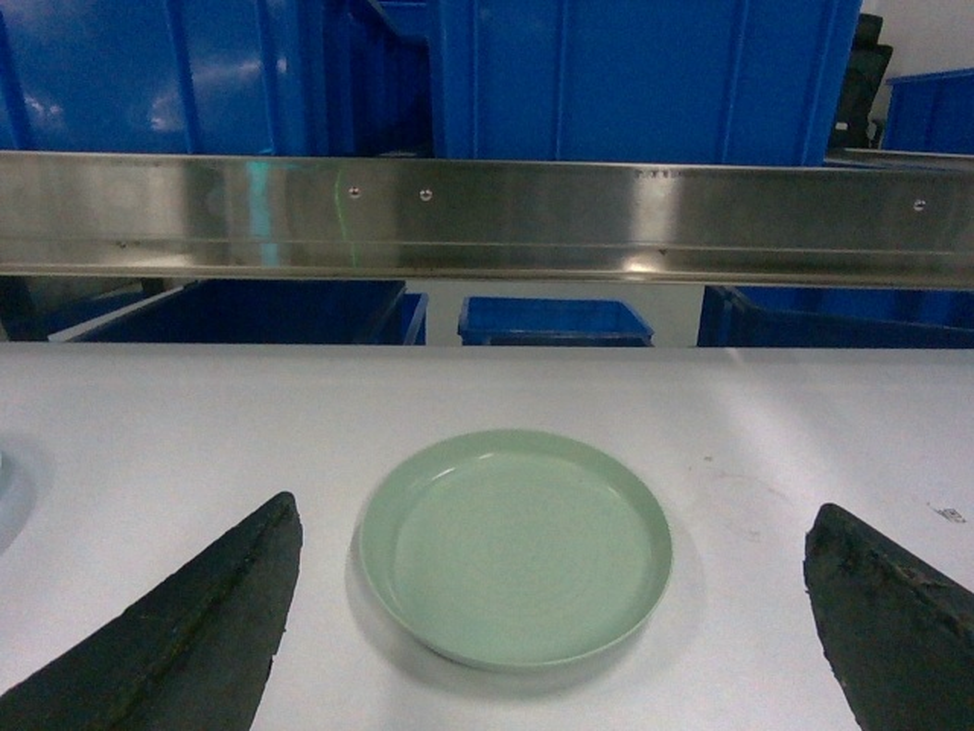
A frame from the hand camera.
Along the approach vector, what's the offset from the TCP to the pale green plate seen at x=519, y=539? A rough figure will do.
About 0.20 metres.
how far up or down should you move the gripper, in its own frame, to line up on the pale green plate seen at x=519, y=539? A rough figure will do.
Down by 0.21 metres.
